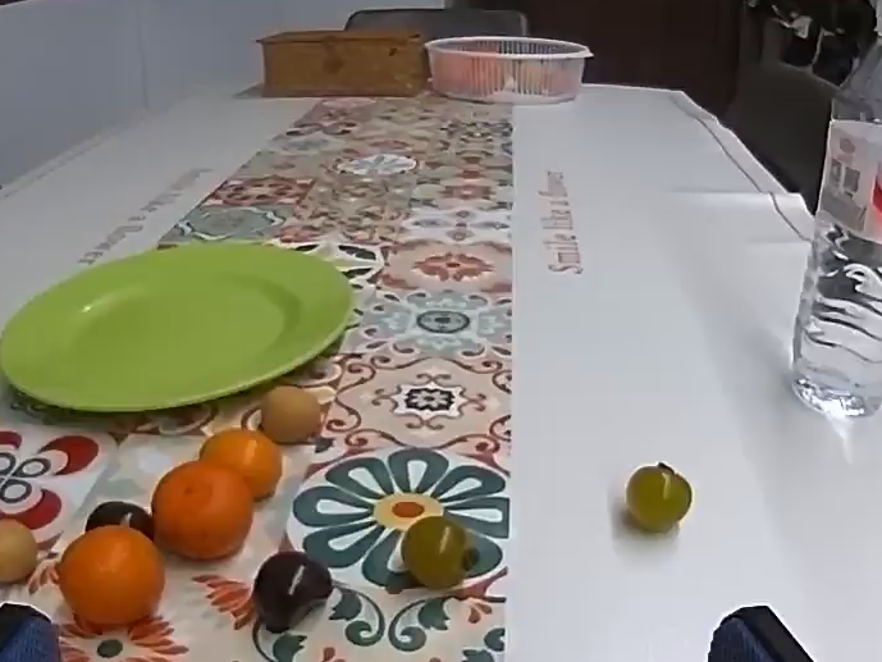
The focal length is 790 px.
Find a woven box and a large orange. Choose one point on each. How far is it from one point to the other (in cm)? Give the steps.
Woven box: at (306, 62), depth ≈ 117.9 cm
Large orange: at (199, 501), depth ≈ 29.6 cm
Offset in the image plane ≈ 54.6 cm
Depth offset = 117.9 - 29.6 = 88.3 cm
Distance = sqrt(offset in the image plane^2 + depth offset^2) = sqrt(54.6^2 + 88.3^2) = 103.8 cm
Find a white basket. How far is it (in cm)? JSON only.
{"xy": [470, 68], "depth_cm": 112.5}
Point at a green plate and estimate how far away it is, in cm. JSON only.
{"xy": [184, 322], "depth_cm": 48.9}
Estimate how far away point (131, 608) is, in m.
0.26
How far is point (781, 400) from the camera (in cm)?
39.9
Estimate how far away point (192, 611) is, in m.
0.28
